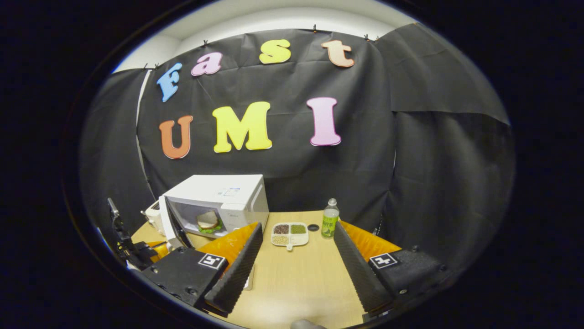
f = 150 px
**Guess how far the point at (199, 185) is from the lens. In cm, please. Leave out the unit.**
56.0

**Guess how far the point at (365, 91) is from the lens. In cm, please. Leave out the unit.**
68.1

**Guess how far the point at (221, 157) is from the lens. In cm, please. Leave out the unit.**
81.0

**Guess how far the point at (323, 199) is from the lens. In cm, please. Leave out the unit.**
88.1

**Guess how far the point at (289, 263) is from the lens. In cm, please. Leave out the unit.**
41.8

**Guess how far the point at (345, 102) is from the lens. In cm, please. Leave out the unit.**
70.4

